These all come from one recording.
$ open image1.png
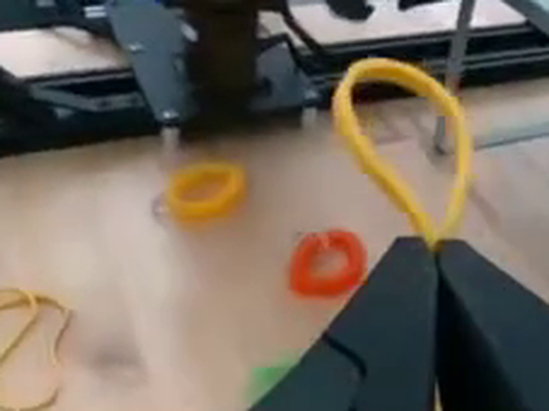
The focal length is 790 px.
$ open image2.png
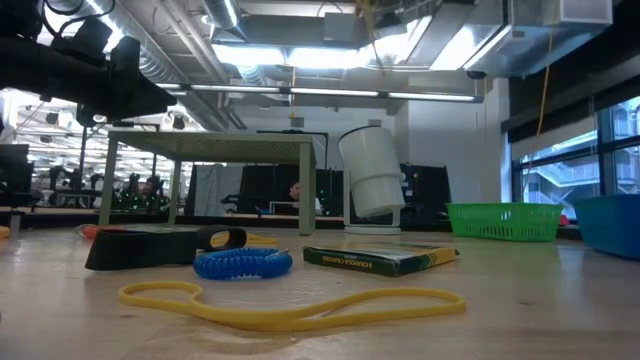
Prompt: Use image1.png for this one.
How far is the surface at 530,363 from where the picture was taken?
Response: About 6.9 cm.

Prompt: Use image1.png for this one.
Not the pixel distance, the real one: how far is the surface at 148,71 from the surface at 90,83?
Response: I get 4.3 cm.

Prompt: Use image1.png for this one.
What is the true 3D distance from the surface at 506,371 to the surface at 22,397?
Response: Around 36.1 cm.

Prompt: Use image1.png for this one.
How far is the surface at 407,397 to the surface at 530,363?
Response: The distance is about 1.3 cm.

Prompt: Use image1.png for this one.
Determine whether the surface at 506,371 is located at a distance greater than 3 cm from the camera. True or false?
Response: true

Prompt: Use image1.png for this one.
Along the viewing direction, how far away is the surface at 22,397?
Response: Maybe 39.5 cm.

